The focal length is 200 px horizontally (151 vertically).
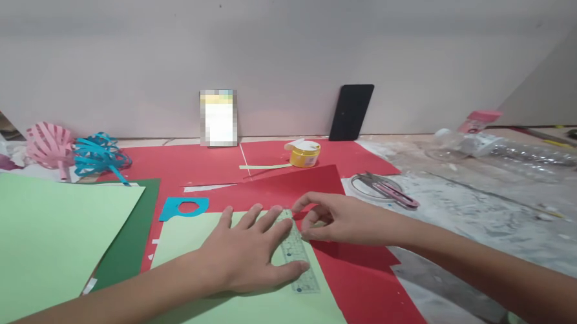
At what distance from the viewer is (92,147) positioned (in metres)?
0.349

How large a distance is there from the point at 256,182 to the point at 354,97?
1.218ft

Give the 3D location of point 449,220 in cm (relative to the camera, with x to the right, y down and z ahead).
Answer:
(23.4, 12.0, 35.6)

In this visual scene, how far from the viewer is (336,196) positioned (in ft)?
0.842

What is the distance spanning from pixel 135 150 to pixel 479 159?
0.780 metres

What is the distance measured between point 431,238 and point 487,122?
408 millimetres

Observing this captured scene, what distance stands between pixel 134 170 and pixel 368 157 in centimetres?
51.4

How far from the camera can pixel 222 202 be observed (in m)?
0.314

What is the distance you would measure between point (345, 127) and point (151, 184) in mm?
481

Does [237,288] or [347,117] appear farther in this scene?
[347,117]

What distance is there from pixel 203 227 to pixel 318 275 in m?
0.167

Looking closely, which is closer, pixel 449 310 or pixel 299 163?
pixel 449 310

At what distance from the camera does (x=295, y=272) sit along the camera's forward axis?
0.680 ft

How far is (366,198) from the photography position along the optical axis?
1.241ft

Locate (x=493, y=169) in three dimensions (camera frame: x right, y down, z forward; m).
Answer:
(0.403, 0.029, 0.527)

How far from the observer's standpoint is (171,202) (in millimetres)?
291

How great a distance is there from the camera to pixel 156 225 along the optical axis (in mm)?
245

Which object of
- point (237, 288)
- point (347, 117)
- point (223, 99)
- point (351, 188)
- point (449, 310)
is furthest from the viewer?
point (347, 117)

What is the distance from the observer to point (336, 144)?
1.893 feet

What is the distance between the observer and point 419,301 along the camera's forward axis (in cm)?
22.2

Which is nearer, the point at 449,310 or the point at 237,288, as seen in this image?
the point at 237,288

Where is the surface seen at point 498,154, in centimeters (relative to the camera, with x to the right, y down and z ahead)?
(41.8, -1.0, 54.3)

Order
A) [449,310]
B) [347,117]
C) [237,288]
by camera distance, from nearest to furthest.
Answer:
1. [237,288]
2. [449,310]
3. [347,117]
